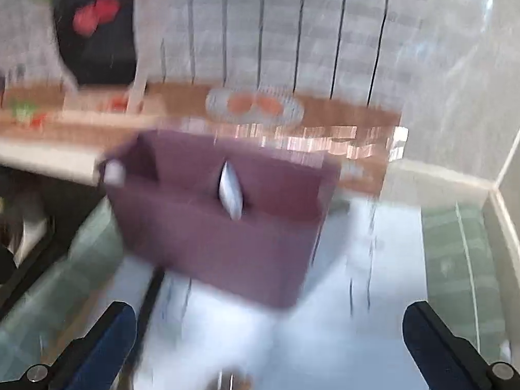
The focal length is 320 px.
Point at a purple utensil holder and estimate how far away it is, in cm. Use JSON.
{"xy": [172, 217], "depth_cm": 22.3}
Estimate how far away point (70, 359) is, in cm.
6.6
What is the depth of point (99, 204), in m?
0.346
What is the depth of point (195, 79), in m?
0.343
